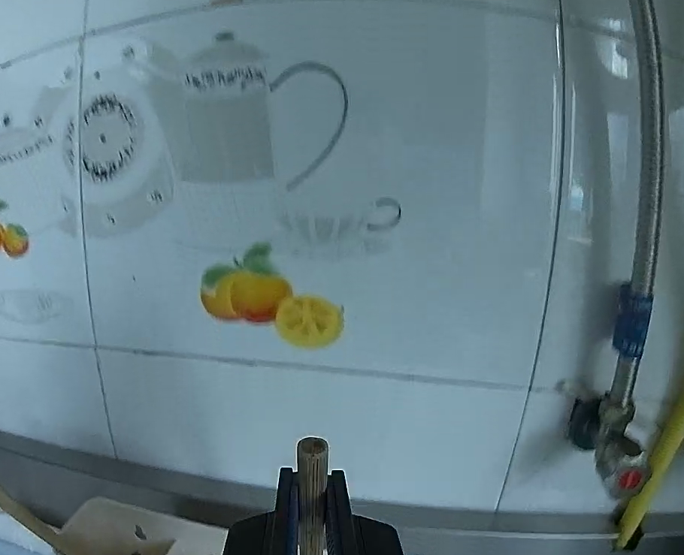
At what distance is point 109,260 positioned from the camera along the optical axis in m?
0.32

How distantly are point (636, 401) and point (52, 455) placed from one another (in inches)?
19.91

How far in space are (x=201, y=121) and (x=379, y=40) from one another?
125 millimetres

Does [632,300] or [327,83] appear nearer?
[632,300]

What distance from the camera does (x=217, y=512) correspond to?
1.057ft

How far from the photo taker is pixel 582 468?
30.3 centimetres

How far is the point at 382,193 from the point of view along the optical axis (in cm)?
28.4

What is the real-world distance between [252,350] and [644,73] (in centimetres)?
31.3

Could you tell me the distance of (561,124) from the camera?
260mm

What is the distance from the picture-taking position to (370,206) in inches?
11.29

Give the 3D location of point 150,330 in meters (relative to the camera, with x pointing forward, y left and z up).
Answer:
(0.324, 0.143, -0.036)

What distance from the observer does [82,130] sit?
0.30m

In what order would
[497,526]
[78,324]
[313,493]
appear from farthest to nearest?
1. [78,324]
2. [497,526]
3. [313,493]

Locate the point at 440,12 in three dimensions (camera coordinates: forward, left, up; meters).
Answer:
(0.254, -0.064, 0.171)

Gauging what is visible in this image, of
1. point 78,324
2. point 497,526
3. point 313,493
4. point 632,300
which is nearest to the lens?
point 313,493

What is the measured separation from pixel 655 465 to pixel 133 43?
0.49 m

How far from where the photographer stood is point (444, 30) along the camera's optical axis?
257mm

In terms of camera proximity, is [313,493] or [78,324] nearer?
[313,493]

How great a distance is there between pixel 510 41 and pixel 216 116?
194mm

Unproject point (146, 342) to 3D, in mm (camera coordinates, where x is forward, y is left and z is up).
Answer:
(326, 147, -45)

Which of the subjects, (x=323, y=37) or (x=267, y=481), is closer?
(x=323, y=37)

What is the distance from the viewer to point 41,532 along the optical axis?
0.647 ft

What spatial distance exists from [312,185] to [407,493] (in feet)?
0.78
